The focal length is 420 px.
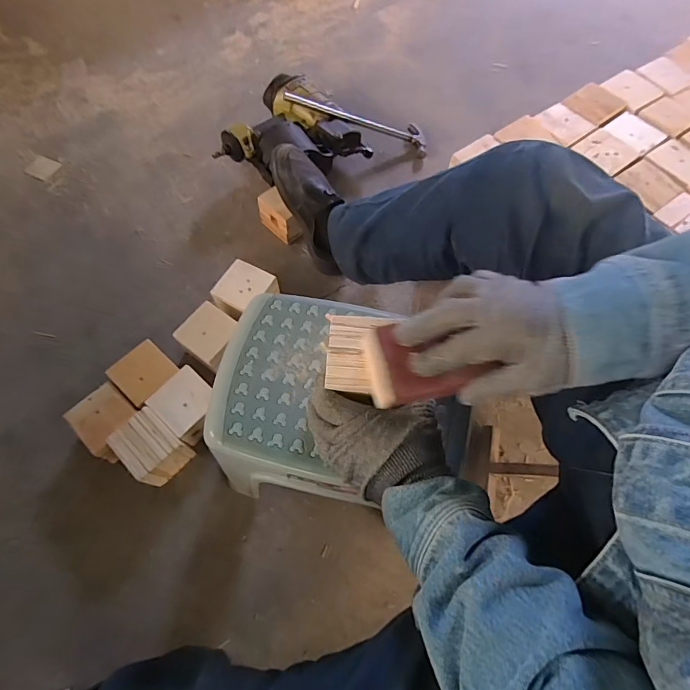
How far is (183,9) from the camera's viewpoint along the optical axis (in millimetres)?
1337

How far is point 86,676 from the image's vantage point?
2.098 feet

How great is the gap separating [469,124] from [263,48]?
678 millimetres

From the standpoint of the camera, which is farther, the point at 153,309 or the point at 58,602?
the point at 153,309

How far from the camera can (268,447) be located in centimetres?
47.2

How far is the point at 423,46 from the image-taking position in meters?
1.302

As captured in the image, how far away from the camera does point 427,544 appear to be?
0.324 m

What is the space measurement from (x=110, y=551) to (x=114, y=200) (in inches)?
30.81

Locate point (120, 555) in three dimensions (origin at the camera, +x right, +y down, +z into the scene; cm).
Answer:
(-37.9, 35.5, 70.9)

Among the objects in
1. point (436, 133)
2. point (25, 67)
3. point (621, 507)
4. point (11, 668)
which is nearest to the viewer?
point (621, 507)

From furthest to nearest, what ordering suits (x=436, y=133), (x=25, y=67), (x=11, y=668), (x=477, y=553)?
(x=25, y=67), (x=436, y=133), (x=11, y=668), (x=477, y=553)

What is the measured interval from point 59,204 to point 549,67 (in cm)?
147.7

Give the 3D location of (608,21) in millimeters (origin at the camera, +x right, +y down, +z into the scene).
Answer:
(870, -1067, 1387)

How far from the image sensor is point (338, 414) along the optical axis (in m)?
0.405

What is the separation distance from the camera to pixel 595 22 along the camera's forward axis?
1.389 metres

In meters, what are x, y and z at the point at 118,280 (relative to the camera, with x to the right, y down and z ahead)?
(-0.495, -0.141, 0.919)

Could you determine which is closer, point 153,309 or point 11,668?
point 11,668

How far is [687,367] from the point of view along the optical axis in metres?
0.252

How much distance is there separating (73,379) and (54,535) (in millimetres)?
286

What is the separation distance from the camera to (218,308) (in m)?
0.801

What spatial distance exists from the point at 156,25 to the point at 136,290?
95.7cm

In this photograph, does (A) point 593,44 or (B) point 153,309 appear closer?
(B) point 153,309

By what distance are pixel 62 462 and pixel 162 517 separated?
21.9 centimetres
